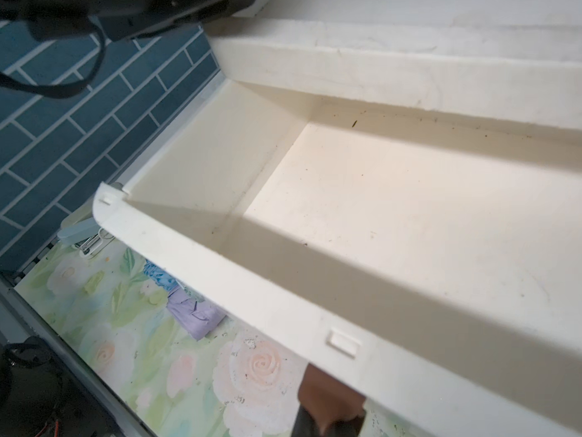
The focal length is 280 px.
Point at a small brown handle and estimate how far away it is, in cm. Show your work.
Location: (325, 395)
Edges: (298, 389), (350, 420)
Size in pixels = √((350 − 298)² + (420 − 389)²) = 61 px
True size ≈ 1.7 cm
Depth = focal length × true size / size in pixels = 280 × 1.7 / 61 = 7.8 cm
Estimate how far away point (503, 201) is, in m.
0.135
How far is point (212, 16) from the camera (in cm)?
12.1
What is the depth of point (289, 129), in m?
0.181
